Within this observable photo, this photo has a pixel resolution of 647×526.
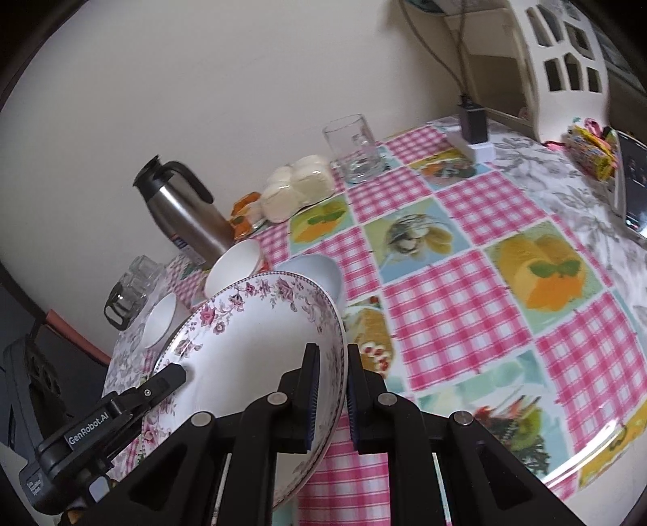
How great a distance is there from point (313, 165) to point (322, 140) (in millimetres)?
182

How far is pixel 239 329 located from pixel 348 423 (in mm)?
128

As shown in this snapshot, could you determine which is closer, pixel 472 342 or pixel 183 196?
pixel 472 342

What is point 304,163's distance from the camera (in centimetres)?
43.5

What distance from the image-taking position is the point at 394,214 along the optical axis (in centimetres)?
34.0

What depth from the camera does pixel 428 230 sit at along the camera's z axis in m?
0.295

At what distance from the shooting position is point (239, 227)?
0.488m

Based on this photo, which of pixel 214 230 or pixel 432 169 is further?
pixel 214 230

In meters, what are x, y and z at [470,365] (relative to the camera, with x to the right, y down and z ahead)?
(0.125, 0.070, 0.183)

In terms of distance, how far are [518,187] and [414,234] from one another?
0.183m

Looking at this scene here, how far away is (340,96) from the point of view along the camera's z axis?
46.4 centimetres

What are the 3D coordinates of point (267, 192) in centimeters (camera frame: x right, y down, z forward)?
(-11.2, -17.2, 43.1)

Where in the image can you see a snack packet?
[590,154]

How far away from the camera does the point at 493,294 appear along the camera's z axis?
0.681 feet

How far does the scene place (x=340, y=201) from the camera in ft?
1.385

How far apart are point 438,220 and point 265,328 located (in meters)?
0.253

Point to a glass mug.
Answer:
(356, 150)

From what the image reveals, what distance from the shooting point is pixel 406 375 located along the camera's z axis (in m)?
0.207

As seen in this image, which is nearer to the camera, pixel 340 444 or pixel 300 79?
pixel 340 444

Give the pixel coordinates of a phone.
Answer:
(631, 182)
